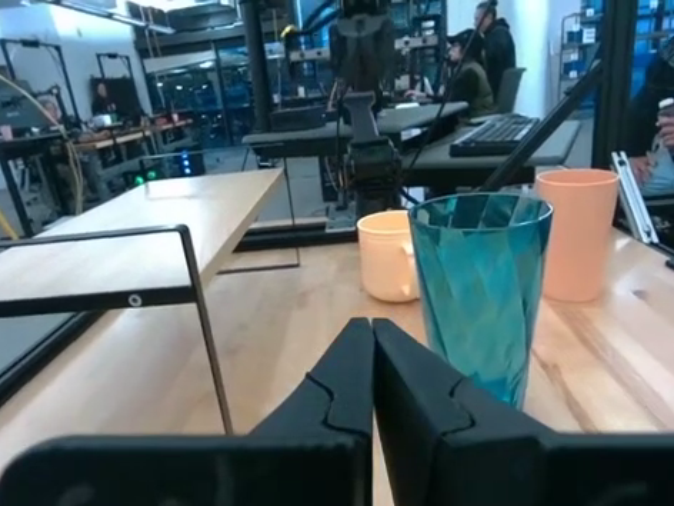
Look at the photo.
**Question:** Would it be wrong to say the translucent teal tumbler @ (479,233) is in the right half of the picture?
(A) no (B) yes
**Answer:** (A)

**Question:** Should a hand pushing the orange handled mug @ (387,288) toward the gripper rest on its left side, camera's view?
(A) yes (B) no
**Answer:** (B)

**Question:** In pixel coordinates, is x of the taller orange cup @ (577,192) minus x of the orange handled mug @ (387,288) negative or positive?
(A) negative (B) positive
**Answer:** (B)

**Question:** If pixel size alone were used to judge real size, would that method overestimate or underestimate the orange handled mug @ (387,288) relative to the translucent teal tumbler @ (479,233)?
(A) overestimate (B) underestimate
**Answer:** (B)

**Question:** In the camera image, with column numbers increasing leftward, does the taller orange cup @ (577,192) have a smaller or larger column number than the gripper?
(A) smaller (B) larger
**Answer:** (A)

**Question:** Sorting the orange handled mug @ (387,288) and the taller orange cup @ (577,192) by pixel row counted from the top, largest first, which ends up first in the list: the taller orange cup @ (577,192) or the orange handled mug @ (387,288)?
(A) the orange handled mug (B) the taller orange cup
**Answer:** (A)

